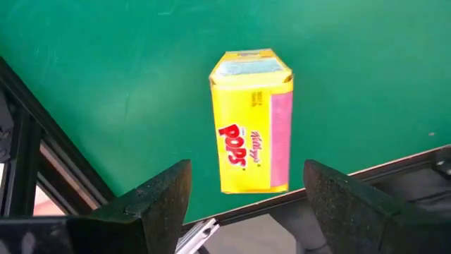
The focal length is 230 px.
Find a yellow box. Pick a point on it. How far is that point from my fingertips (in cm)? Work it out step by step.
Where the fingertips would meet: pixel (248, 169), depth: about 11.0 cm
Yellow box: pixel (251, 77), depth: about 10.7 cm
Ahead = object depth - fingertip depth = 10.7 - 11.0 = -0.3 cm
Right of the fingertips: about 0.1 cm
Down from the fingertips: about -4.3 cm
Straight-line distance = sqrt(ahead^2 + right^2 + down^2) = sqrt((-0.3)^2 + 0.1^2 + (-4.3)^2) = 4.3 cm
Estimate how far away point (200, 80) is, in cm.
23.6
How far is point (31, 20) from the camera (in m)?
0.218
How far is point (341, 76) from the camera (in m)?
0.228
